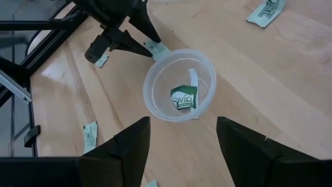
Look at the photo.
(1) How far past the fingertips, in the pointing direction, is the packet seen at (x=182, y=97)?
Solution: 155 millimeters
